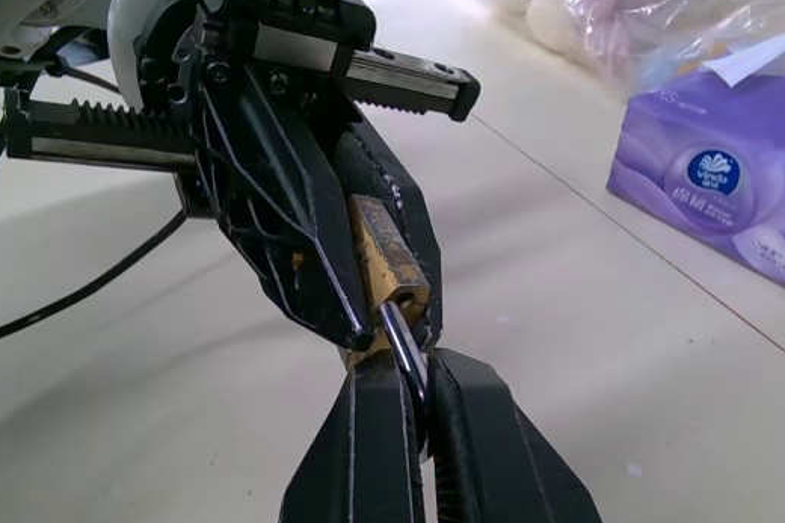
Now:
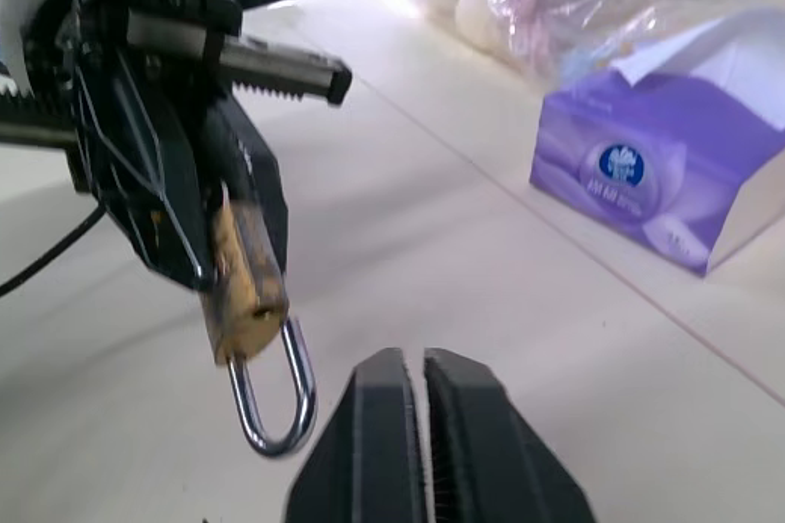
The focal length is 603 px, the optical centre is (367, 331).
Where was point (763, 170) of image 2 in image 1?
out of view
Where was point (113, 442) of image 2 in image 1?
[186, 446]
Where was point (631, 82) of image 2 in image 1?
[730, 84]
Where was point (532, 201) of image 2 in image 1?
[611, 209]
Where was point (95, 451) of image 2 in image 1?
[168, 455]
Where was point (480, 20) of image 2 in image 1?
[554, 20]
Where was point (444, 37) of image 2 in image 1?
[511, 37]
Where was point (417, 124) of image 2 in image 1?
[488, 127]
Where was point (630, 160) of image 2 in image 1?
[723, 167]
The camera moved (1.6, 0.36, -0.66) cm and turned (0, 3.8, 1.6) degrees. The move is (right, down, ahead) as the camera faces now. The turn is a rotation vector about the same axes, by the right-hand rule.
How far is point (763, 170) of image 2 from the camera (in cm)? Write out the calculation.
In image 1: out of view, so can't triangulate
Depth ≈ 27.6 cm
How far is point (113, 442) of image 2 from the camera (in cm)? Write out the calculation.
In image 1: (186, 446)
Lens distortion: small
Corrected for the turn = (186, 446) rotated by (0, -3.8, -1.6) degrees = (145, 454)
Parallax in x = 145 − 113 = 32 px
Pixels from centre = 145 − 367 = -222 px
Depth = (focal length × move right − pixels from centre × move ahead) ÷ parallax = (603 × 1.6 − (-222) × (-0.66)) ÷ 32 = (964.8 − 146.52) ÷ 32 = 818.28 ÷ 32 = 25.6 cm
